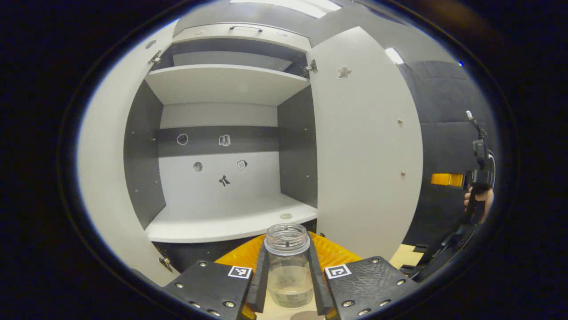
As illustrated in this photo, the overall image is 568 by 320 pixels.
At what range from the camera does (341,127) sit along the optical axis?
32.4cm

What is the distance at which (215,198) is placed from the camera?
0.52 meters

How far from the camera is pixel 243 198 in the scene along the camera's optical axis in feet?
1.90

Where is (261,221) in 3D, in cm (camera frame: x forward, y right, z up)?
(36.3, -6.3, -18.6)

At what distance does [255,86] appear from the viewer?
433 millimetres

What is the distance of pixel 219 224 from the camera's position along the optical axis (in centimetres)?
33.5

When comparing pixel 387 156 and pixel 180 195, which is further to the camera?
pixel 180 195

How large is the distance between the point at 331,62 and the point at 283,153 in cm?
44.8

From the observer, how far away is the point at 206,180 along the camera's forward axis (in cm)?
50.1

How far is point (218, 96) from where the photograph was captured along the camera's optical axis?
0.46 meters

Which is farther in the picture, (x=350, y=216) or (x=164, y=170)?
(x=164, y=170)

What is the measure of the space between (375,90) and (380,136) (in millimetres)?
115

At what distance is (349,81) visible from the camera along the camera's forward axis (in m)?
0.27

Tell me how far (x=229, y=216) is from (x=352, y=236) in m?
0.37

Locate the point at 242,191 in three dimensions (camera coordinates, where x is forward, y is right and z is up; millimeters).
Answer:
(578, -176, -138)

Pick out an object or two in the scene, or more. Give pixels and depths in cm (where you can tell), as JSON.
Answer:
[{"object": "clear bottle", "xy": [287, 266]}, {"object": "open cabinet", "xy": [222, 146], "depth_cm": 52.8}]

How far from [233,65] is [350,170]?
45.8 cm

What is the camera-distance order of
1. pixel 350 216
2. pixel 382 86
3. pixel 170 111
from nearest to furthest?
pixel 382 86, pixel 350 216, pixel 170 111
